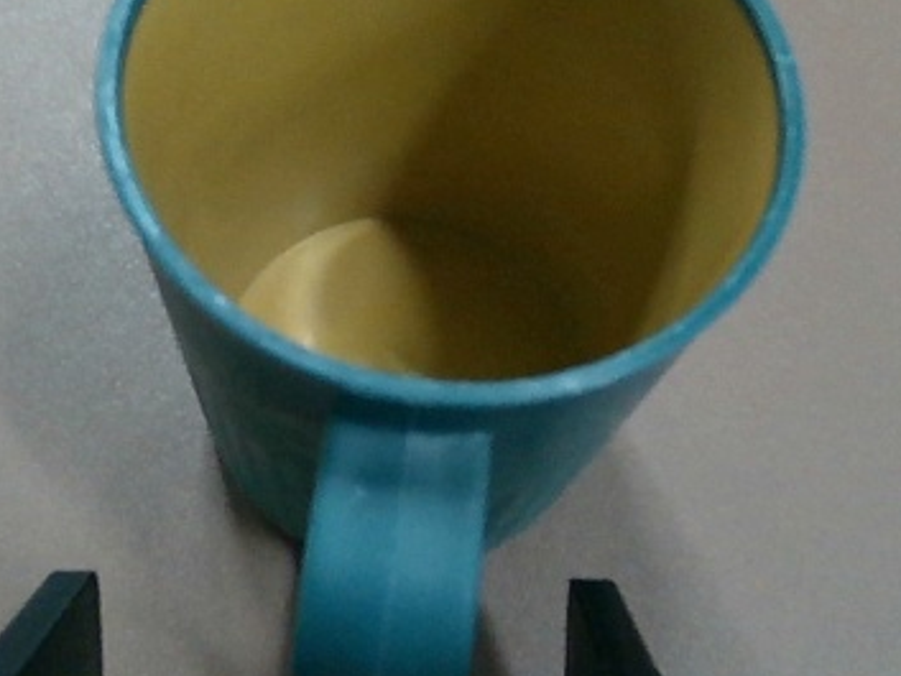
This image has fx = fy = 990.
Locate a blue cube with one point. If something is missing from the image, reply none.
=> none
